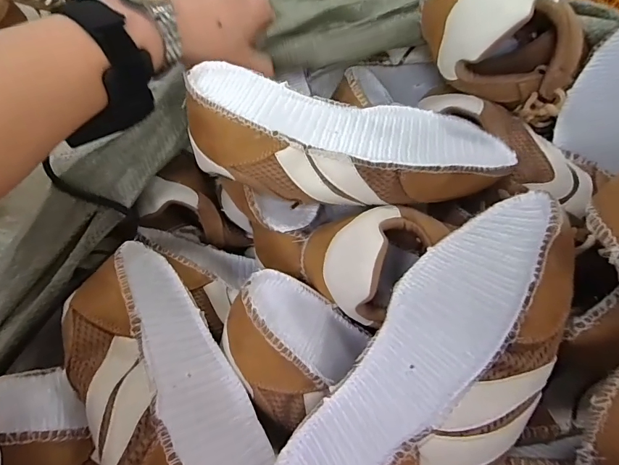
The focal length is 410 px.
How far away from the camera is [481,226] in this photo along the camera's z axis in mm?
267

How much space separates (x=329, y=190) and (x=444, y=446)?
161 mm

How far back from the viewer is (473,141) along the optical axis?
1.033 ft

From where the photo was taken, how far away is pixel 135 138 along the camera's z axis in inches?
11.80

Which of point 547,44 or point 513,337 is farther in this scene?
point 547,44

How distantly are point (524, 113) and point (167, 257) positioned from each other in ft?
0.972

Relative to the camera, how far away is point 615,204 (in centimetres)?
20.6

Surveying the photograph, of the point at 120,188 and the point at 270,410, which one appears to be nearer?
the point at 270,410

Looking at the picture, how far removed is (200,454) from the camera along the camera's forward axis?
0.693 feet

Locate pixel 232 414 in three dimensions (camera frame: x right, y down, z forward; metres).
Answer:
(-0.049, 0.114, 0.246)

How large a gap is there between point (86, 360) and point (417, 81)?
0.360 metres

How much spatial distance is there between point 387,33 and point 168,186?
223 millimetres

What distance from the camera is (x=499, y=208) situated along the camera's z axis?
270mm

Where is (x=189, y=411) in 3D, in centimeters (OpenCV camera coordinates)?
(-7.1, 10.5, 22.8)

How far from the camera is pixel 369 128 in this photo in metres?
0.303

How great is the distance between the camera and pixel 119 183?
0.304 meters

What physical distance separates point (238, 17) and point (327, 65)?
0.310ft

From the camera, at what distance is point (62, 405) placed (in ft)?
0.733

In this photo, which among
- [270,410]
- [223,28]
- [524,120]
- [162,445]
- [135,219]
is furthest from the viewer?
[135,219]

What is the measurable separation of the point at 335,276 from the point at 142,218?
0.204 m

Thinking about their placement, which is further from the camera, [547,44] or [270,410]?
[547,44]

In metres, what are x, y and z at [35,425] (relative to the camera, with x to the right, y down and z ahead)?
(-0.148, 0.104, 0.202)

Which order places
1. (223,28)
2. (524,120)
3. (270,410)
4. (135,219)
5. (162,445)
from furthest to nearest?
1. (135,219)
2. (524,120)
3. (223,28)
4. (270,410)
5. (162,445)
